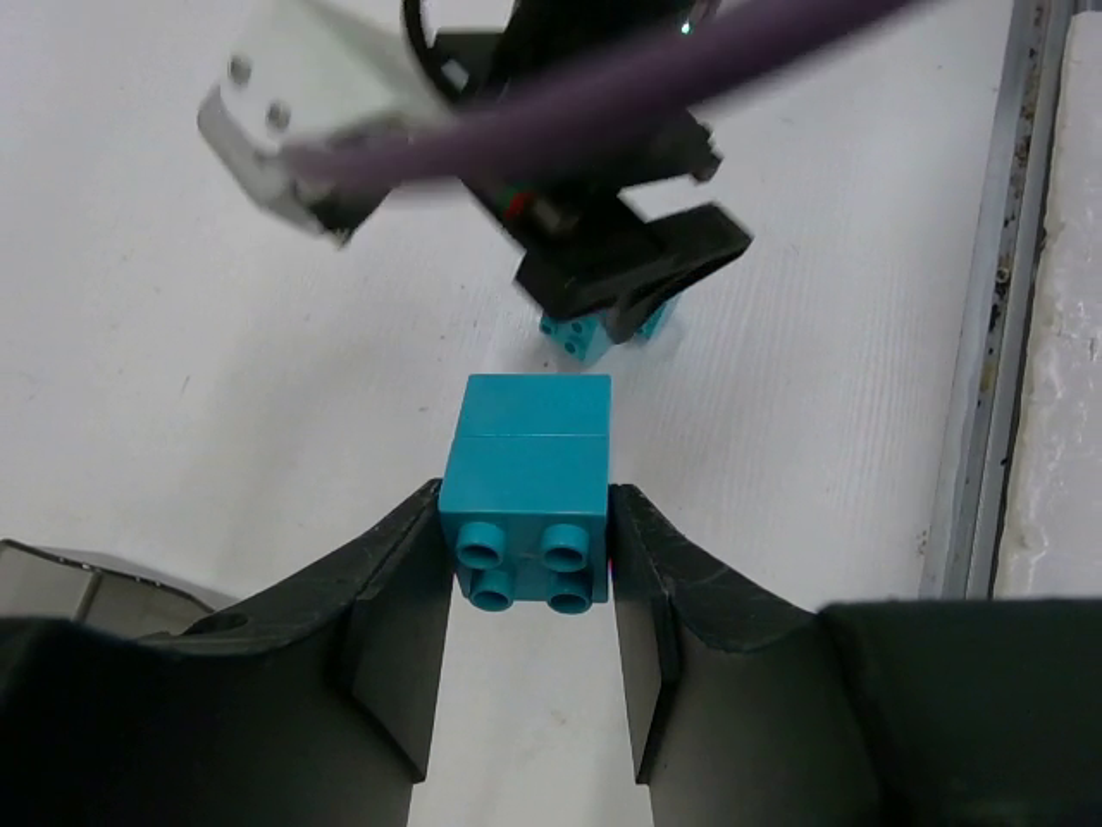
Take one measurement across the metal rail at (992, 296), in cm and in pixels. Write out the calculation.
Real size ~ 3.4 cm
Edge pixels: (969, 293), (1030, 303)
Size in the image = sqrt((1030 - 969)**2 + (303 - 293)**2) = 62 px
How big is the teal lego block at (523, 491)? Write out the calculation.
Real size ~ 4.8 cm
Edge pixels: (522, 599), (525, 374)
Size in the image = sqrt((525 - 522)**2 + (599 - 374)**2) = 225 px
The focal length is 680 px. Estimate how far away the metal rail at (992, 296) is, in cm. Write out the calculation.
Depth = focal length * real size / size in the image = 680 * 3.4 / 62 = 37.3 cm
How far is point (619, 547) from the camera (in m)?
0.122
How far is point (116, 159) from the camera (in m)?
0.440
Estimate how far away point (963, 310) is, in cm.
36.6
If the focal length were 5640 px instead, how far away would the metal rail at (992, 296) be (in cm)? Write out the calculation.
Depth = focal length * real size / size in the image = 5640 * 3.4 / 62 = 309.3 cm
